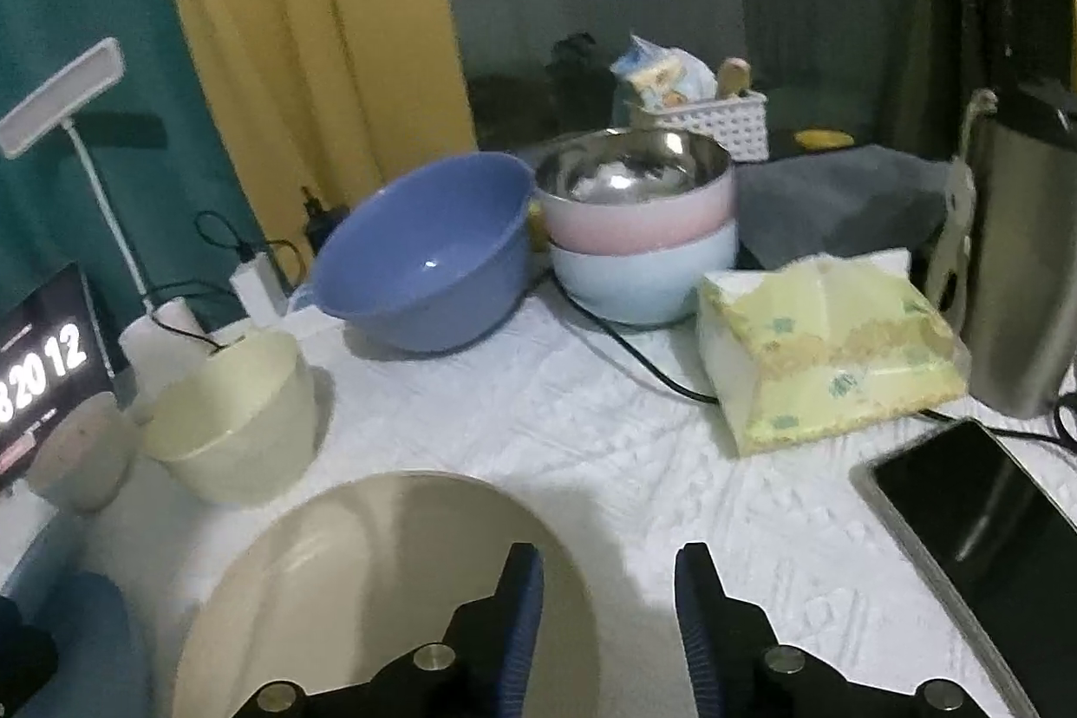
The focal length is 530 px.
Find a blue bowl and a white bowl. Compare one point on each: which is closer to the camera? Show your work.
Blue bowl: pixel (424, 266), depth ~ 38.7 cm
White bowl: pixel (641, 290), depth ~ 29.2 cm
Depths: 29.2 < 38.7
Answer: white bowl
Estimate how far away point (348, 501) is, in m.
0.236
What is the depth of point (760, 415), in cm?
22.0
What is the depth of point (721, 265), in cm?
29.6
